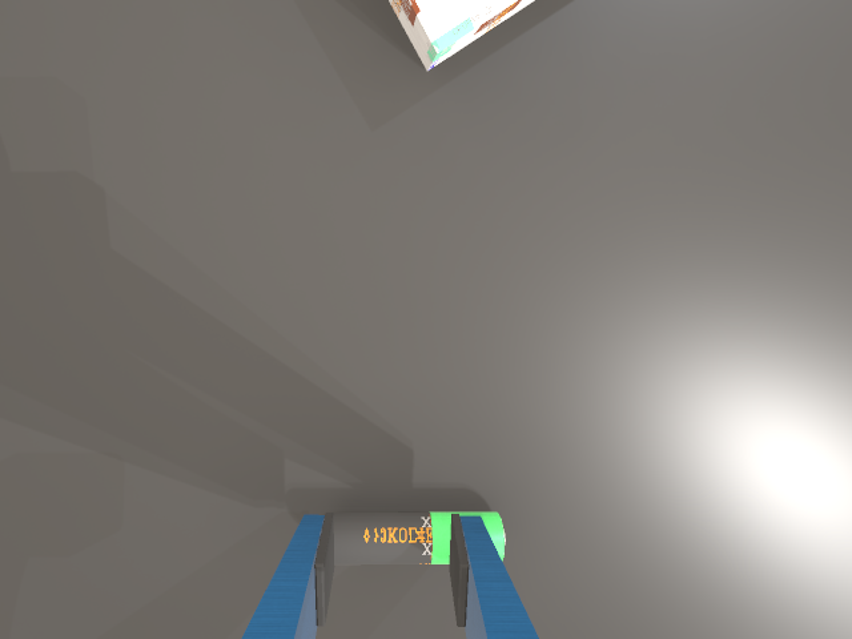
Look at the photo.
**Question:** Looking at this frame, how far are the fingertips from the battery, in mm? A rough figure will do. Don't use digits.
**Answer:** four millimetres

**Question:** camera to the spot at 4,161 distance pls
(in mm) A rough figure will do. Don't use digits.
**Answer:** one hundred twenty-nine millimetres

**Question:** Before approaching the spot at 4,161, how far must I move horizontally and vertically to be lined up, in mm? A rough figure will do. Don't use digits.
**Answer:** left by ninety-four millimetres; up by one hundred one millimetres

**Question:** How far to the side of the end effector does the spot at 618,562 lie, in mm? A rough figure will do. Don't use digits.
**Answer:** right by seventy-three millimetres

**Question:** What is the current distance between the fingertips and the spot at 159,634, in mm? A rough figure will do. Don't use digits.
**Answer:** eighty-nine millimetres

